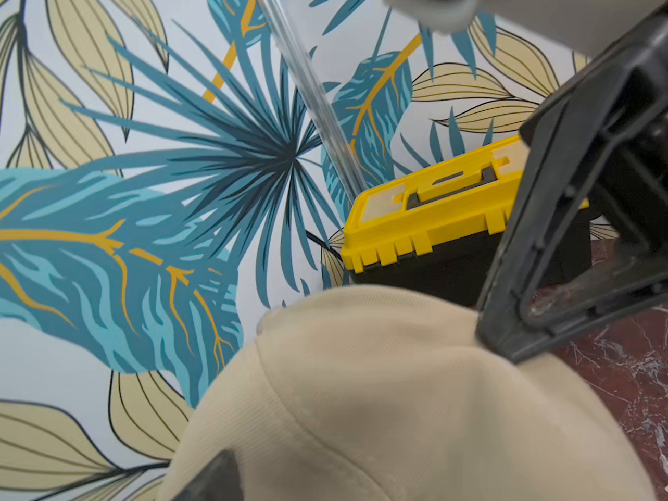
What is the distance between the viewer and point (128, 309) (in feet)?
1.612

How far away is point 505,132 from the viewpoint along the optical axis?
566mm

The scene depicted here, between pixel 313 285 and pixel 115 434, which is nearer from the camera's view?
pixel 115 434

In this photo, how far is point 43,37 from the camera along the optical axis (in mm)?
459

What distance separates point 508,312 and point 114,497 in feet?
1.811

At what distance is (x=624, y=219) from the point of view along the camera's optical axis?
0.102m

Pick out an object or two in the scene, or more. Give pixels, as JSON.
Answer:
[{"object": "cap", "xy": [394, 414]}]

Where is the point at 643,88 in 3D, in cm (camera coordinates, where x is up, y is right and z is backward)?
(3.8, 7.7, -7.9)

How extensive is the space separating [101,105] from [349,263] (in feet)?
1.209

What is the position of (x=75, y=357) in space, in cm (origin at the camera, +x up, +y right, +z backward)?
(-11.9, -29.7, -45.0)

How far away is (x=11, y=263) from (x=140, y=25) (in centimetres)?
33.1

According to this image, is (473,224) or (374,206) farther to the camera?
(374,206)

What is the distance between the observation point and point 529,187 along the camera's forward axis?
0.342 ft

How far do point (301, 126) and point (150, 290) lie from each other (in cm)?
40.6

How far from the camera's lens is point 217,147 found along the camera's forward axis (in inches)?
23.59

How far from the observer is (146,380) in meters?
0.497

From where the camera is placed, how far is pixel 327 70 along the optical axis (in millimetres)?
700

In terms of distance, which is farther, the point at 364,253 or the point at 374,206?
the point at 374,206
